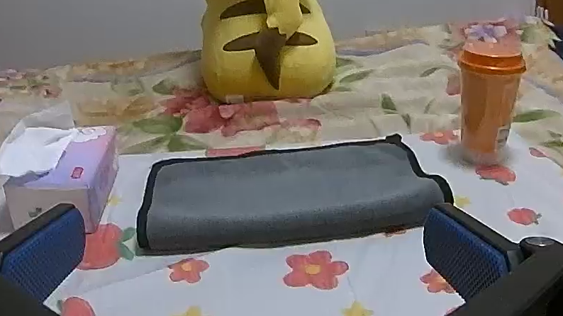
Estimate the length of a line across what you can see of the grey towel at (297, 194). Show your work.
Actual size ≈ 29.5 cm
Endpoints: (140, 211), (444, 179)
Size in the image = √((444 - 140)² + (211 - 179)²) = 306 px
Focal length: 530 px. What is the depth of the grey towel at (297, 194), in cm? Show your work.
Depth = focal length · actual size / size in the image = 530 · 29.5 / 306 = 51.1 cm
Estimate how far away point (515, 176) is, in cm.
55.3
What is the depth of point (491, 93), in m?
0.555
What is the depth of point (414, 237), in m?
0.460
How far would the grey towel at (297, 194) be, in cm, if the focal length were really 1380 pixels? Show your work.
Depth = focal length · actual size / size in the image = 1380 · 29.5 / 306 = 133.0 cm
